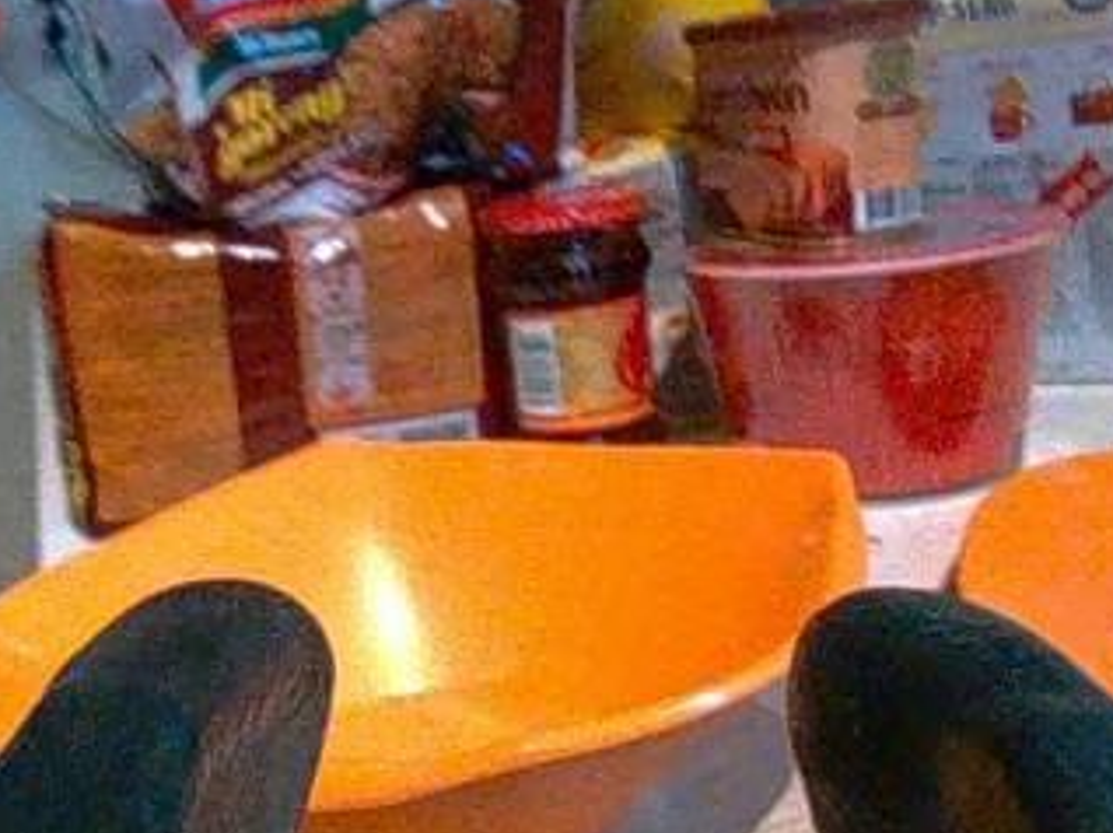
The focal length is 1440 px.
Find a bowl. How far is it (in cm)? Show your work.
Position in the image: (873, 351)
Edges: (718, 376), (1035, 340)
Span in pixels = sqrt((1035 - 718)^2 + (376 - 340)^2) = 319 px
Physical span: about 10.4 cm
Depth = focal length * physical span / span in pixels = 1440 * 10.4 / 319 = 46.9 cm
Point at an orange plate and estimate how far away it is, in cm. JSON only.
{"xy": [540, 610], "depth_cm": 37.1}
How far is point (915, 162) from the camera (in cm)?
48.7
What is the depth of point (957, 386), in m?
0.47
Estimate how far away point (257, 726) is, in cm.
8.8
